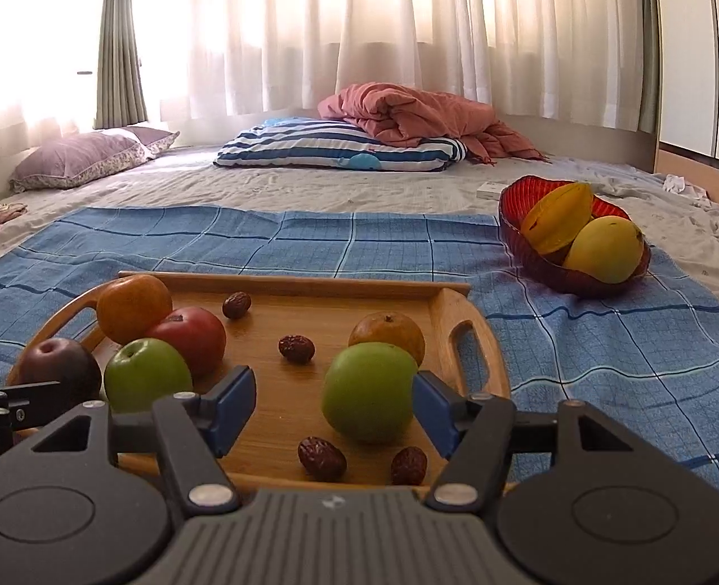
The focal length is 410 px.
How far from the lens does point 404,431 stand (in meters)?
0.262

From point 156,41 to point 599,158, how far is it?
6.590ft

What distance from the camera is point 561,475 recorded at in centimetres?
6.0

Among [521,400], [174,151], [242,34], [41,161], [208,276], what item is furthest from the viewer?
[174,151]

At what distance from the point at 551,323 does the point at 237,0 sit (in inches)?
68.06

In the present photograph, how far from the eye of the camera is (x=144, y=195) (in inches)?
35.11

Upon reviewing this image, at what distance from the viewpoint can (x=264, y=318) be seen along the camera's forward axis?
385 millimetres

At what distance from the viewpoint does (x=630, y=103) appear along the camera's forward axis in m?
1.412

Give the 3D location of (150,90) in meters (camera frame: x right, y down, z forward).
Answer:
(-0.926, -0.899, 1.554)

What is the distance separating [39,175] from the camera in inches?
42.22

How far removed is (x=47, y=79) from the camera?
113.0 cm

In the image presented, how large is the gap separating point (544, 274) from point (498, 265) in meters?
0.074

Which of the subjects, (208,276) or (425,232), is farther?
(425,232)

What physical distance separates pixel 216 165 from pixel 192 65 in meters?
0.683

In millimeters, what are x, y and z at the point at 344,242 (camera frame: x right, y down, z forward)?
(-21, -69, 580)

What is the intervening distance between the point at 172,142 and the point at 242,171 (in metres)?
0.690

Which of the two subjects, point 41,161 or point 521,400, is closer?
point 521,400

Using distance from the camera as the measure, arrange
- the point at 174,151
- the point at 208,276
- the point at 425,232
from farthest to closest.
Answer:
the point at 174,151 > the point at 425,232 > the point at 208,276

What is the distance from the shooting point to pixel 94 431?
67 millimetres

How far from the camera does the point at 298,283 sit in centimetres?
42.2

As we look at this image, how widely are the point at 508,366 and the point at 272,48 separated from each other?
1.631m

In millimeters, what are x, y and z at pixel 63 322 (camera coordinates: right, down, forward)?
(-264, 30, 309)

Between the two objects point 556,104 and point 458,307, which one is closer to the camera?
point 458,307
